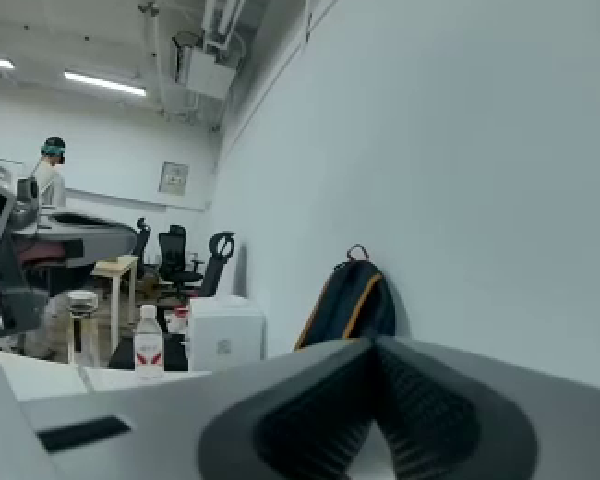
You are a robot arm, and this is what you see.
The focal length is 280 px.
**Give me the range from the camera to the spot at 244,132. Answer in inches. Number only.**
98.0

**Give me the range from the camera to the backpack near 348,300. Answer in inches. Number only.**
20.3

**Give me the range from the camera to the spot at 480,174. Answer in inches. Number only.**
12.9

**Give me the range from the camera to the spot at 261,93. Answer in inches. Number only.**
77.9

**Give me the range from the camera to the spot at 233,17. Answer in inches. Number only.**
72.2

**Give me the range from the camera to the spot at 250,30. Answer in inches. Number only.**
106.0

